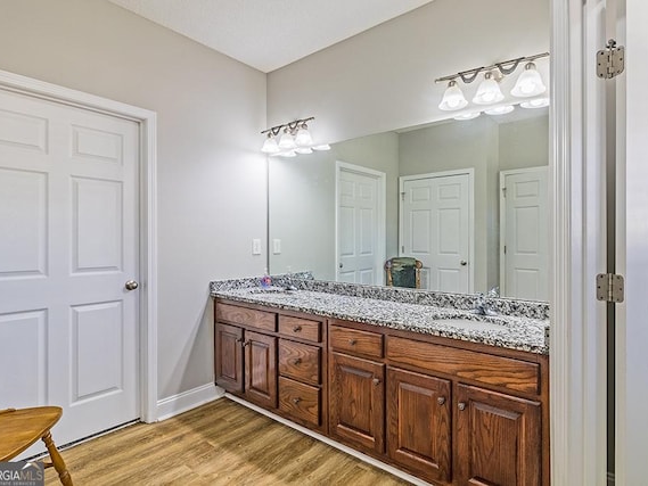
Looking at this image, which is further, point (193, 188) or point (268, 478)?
point (193, 188)

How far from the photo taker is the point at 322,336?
83.1 inches

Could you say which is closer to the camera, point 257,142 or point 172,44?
point 172,44

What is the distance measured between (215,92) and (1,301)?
1867mm

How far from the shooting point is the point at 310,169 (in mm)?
2960

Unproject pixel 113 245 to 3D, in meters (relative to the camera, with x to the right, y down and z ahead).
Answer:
(-1.31, 0.01, 2.35)

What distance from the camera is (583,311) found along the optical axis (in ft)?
4.22

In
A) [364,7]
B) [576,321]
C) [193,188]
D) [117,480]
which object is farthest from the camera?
[193,188]

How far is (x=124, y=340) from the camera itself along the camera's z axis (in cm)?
241

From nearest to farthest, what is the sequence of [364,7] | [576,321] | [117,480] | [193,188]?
[576,321] < [117,480] < [364,7] < [193,188]

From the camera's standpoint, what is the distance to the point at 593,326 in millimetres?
1277

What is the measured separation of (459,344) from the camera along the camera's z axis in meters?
1.57

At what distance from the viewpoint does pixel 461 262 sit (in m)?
2.15

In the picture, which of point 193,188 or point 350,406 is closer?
point 350,406

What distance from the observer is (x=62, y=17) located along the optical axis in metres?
2.08

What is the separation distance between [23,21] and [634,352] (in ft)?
10.1

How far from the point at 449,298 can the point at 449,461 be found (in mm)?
863

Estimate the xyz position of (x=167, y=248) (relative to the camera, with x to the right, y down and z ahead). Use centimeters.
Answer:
(-106, 4, 254)

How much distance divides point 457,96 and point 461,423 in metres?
1.66

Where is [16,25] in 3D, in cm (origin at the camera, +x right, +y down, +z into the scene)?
(-156, -111, 193)

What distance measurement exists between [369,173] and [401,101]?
507 mm

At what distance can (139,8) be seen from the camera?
7.54 ft

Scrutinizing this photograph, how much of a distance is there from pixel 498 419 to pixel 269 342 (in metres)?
1.42
